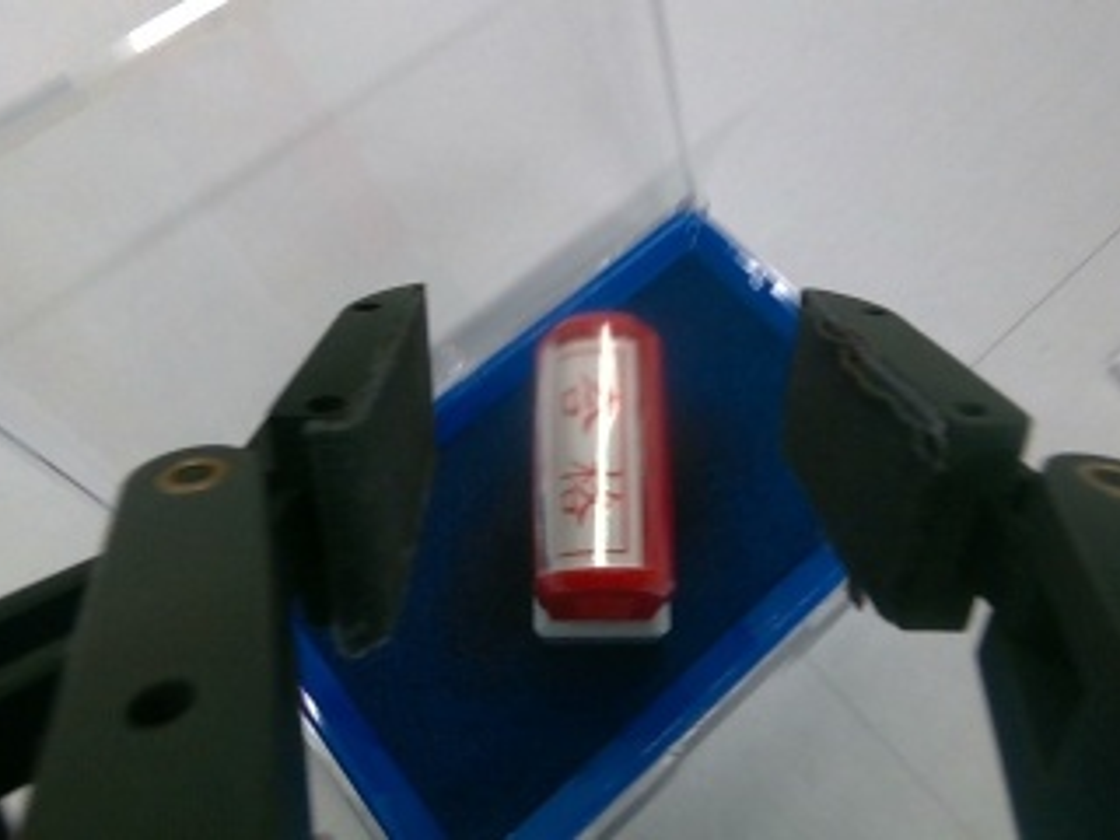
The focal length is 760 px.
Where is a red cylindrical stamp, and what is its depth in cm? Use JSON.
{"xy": [593, 586], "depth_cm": 11.9}
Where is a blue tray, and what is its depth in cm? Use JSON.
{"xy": [495, 729], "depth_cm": 14.0}
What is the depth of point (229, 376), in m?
0.18
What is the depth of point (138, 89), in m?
0.22
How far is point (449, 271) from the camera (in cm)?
19.3
